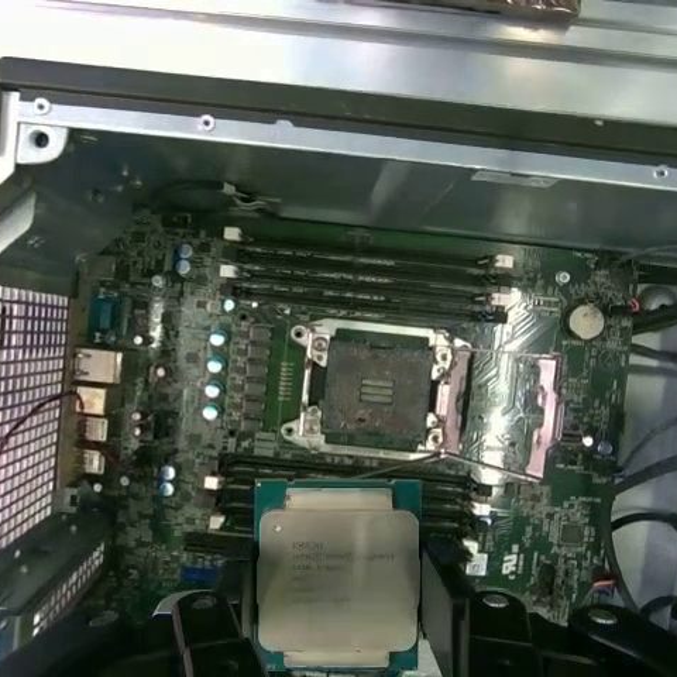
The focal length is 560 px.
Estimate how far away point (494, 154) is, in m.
0.169
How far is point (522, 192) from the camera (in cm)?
22.7
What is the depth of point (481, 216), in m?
0.275
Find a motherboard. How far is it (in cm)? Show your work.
Pixel: (292, 351)
Edge pixels: (82, 410), (619, 432)
Span in pixels = √((619 − 82)² + (432 − 410)²) = 537 px
Actual span ≈ 30.2 cm
Distance = focal length × actual span ÷ span in pixels = 560 × 30.2 ÷ 537 = 31.5 cm
